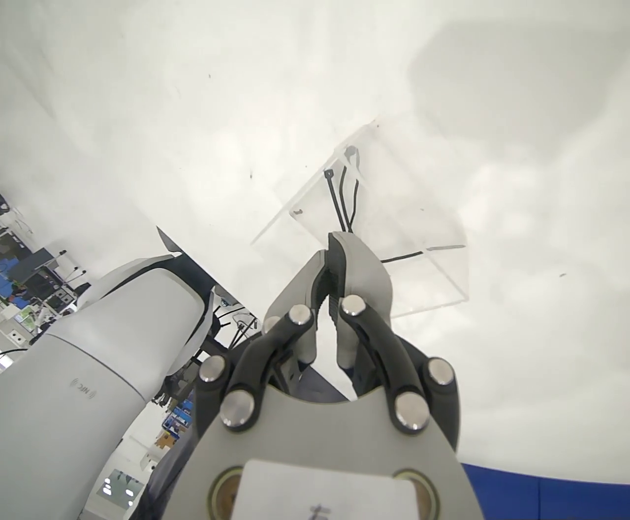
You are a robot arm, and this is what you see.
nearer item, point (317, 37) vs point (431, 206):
point (317, 37)
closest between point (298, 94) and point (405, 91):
point (405, 91)
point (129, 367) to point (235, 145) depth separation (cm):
20.8
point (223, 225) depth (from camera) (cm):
22.5
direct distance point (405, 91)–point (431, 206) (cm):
5.8
